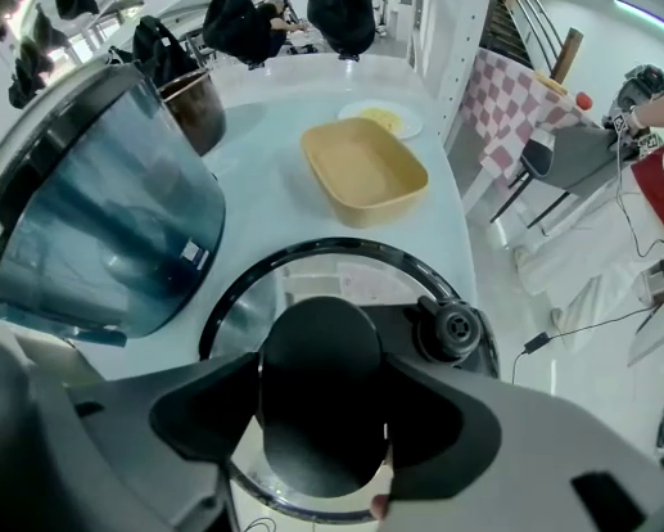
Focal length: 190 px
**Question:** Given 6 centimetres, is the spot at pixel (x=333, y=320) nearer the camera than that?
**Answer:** nope

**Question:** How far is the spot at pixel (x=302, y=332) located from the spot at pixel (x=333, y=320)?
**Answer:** 1.7 centimetres

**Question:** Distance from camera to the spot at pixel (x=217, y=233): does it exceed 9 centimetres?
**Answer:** yep

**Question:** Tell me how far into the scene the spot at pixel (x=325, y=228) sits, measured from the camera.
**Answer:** 22.1 centimetres

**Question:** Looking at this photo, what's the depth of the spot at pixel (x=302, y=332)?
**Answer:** 9.6 centimetres

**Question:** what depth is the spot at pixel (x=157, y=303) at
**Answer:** 13.5 centimetres

